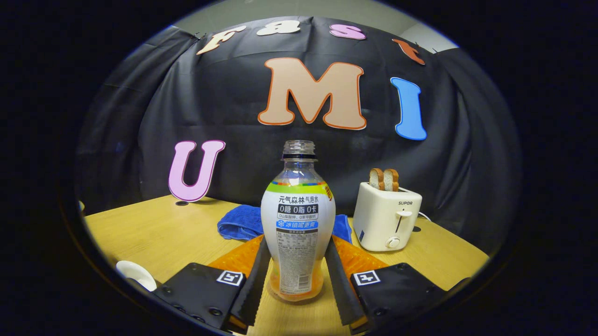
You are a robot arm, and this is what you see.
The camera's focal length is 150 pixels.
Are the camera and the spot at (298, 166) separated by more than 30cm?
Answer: No.
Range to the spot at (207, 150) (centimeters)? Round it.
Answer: ~51cm.
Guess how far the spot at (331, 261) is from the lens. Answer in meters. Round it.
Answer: ~0.10m.
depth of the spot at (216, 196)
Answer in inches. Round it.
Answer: ~23in.
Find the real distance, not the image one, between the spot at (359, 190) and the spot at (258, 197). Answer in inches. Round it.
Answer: ~15in.
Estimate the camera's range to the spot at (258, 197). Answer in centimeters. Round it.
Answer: ~56cm.
